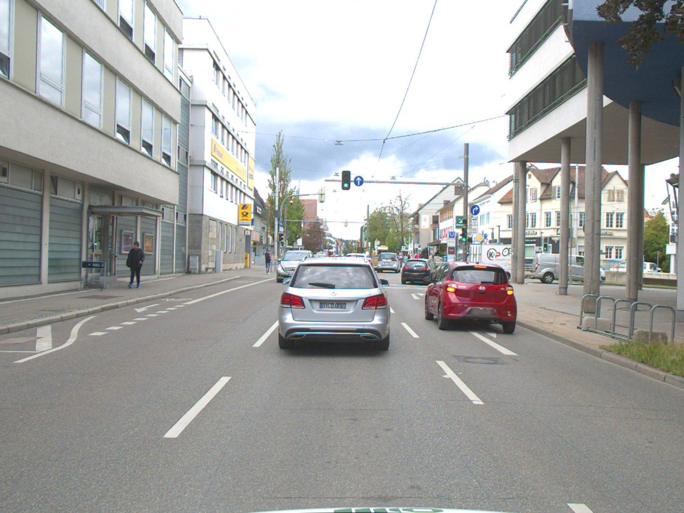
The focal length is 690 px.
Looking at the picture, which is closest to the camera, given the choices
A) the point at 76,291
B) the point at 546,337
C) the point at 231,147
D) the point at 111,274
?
the point at 546,337

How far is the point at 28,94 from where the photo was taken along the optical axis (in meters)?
18.4

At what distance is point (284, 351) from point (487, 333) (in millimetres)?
5261

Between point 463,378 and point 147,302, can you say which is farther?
point 147,302

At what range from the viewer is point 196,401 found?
740cm

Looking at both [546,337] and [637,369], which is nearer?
[637,369]

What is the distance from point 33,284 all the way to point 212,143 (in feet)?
81.7

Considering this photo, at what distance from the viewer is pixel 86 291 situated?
23.8 m

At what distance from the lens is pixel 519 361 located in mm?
10677

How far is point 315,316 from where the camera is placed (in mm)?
10246

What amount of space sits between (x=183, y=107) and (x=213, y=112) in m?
8.66

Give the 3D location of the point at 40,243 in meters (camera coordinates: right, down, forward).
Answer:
(-9.42, -0.39, 21.76)

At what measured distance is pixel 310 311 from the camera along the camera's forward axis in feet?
33.6

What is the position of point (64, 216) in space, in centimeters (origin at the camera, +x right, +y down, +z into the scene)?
(-941, -129, 2354)

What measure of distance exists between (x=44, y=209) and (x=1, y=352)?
11956 mm

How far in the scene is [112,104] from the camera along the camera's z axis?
25.7 metres

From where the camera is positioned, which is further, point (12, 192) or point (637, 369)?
point (12, 192)

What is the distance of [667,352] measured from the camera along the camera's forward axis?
35.2ft

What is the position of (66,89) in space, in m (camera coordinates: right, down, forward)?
(-8.49, -4.88, 21.34)

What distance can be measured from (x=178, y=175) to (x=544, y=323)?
23600 millimetres

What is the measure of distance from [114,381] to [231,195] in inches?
1783

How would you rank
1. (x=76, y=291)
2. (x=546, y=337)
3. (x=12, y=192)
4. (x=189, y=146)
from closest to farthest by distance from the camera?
1. (x=546, y=337)
2. (x=12, y=192)
3. (x=76, y=291)
4. (x=189, y=146)

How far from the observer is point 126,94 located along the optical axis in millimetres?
28669
